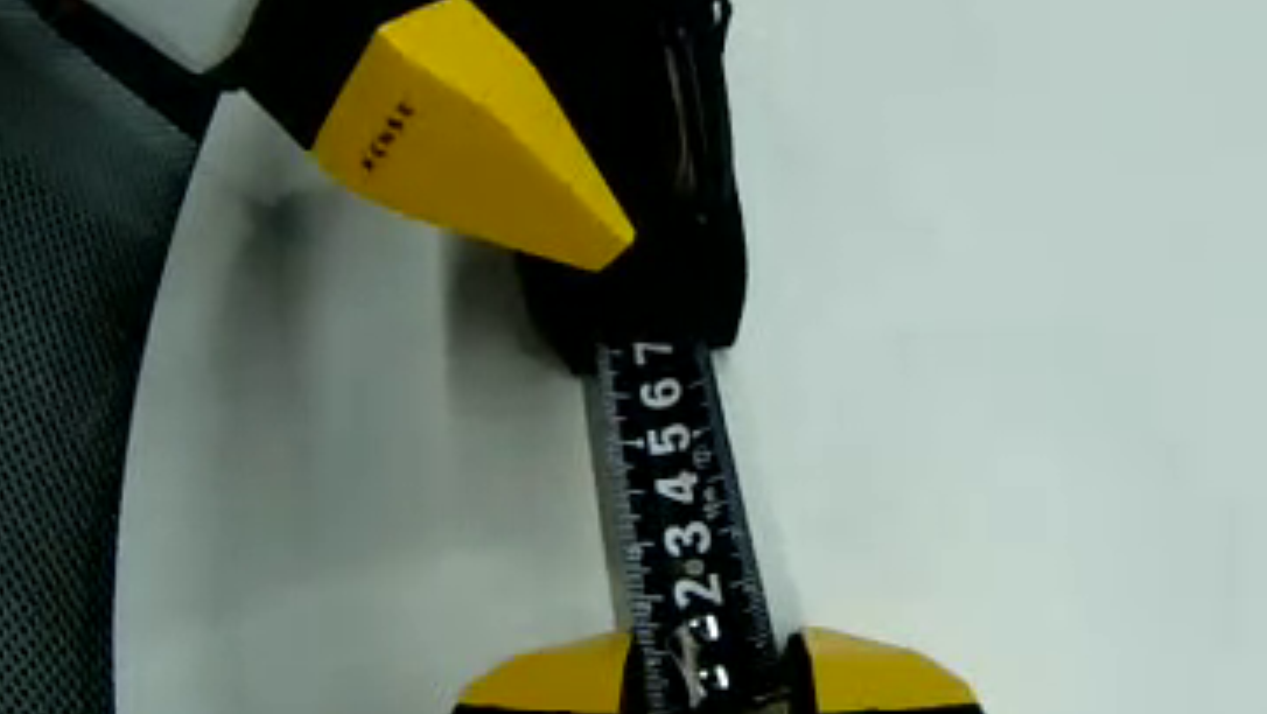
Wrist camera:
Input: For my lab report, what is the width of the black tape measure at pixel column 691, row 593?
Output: To fit around the black tape measure at pixel column 691, row 593, the fingers should spread 2.4 centimeters.
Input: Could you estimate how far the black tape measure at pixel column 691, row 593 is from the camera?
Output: The black tape measure at pixel column 691, row 593 has a depth from the camera of 11.6 centimeters.
